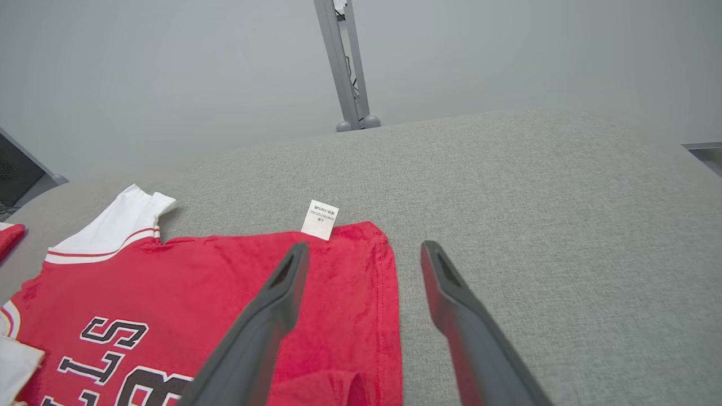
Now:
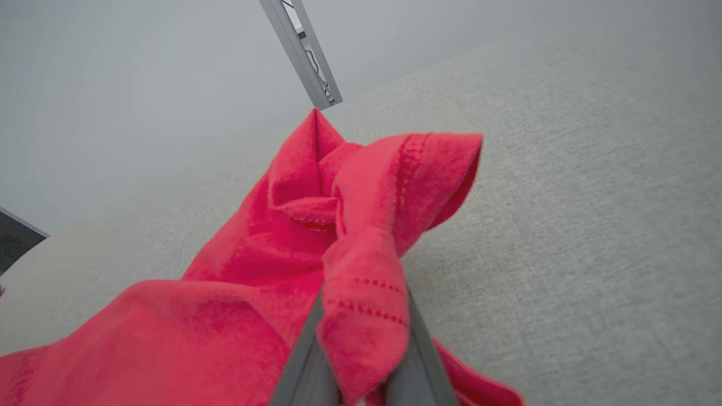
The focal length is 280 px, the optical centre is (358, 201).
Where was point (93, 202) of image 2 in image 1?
[109, 152]
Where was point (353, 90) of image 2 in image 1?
[381, 106]
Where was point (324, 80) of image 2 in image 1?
[356, 86]
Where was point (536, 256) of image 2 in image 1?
[511, 316]
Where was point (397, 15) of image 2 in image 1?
[437, 51]
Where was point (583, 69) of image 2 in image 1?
[581, 167]
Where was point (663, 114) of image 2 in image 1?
[626, 227]
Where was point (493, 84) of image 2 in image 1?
[509, 159]
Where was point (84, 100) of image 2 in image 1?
[125, 59]
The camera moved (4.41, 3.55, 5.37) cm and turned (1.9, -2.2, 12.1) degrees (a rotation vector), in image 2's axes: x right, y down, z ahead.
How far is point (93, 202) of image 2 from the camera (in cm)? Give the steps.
Match in image 1: (109, 152)
Lens distortion: too large to triangulate
Estimated depth ~ 77.8 cm
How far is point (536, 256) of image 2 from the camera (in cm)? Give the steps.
Match in image 1: (511, 316)
Lens distortion: small
Corrected for the turn = (511, 316) rotated by (-1.9, 2.2, -12.1) degrees = (550, 293)
Parallax in y = 293 - 256 = 37 px
Pixels from centre = 293 - 201 = 92 px
Depth = (focal length * move down - pixels from centre * move ahead) / parallax = (280 * 3.55 - 92 * 5.37) / 37 = (994 - 494.04) / 37 = 499.96 / 37 = 13.5 cm
